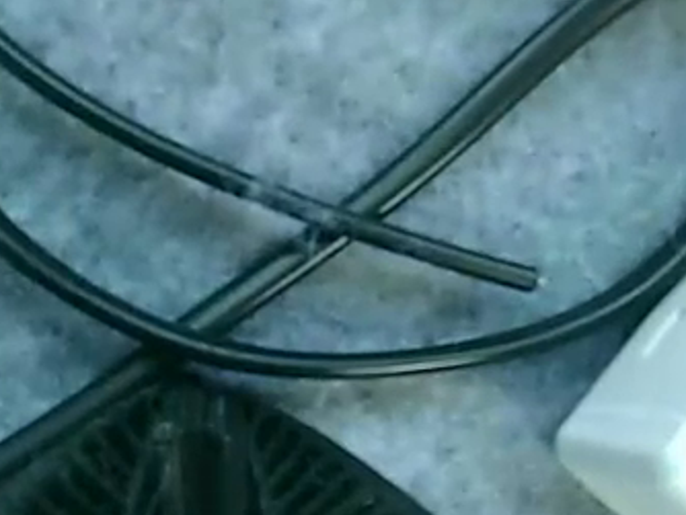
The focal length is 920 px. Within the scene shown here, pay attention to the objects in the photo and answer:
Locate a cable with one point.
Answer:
[428, 148]

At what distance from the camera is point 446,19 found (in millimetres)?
119

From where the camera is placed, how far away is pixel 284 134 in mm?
117

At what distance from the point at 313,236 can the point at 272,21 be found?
2.8cm

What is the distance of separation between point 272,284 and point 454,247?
0.076 ft

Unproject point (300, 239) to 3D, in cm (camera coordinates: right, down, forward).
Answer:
(-0.5, -0.2, 11.6)

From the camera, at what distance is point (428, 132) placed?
0.385 feet

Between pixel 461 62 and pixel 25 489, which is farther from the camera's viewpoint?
pixel 461 62

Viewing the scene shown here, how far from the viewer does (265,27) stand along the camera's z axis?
0.116 metres

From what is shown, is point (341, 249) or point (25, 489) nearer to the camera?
point (25, 489)

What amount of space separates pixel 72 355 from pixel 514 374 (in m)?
0.056

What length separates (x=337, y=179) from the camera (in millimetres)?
117

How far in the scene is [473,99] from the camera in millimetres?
117

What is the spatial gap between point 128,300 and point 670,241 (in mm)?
70

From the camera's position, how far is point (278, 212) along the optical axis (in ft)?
0.369

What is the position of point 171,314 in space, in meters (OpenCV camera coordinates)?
(-0.022, 0.007, 0.116)

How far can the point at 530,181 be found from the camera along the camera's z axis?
120 mm
